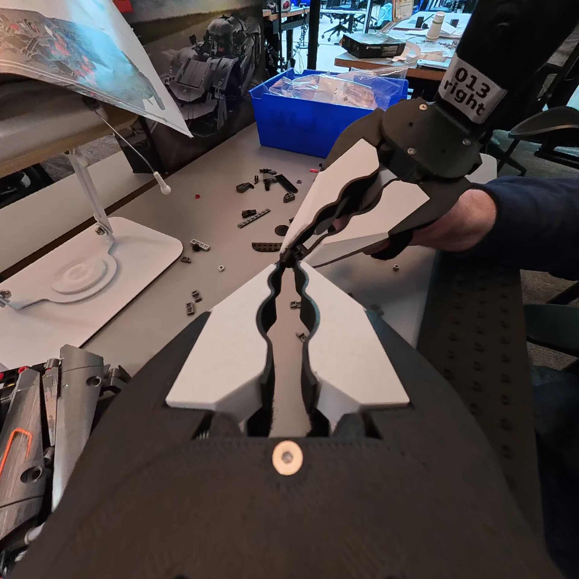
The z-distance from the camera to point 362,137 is 172 mm.
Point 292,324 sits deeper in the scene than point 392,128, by 112 mm.
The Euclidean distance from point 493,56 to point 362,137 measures 73 mm.
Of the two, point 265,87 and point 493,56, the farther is point 265,87.
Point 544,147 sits 423 mm from the camera.
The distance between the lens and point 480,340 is 248 mm.
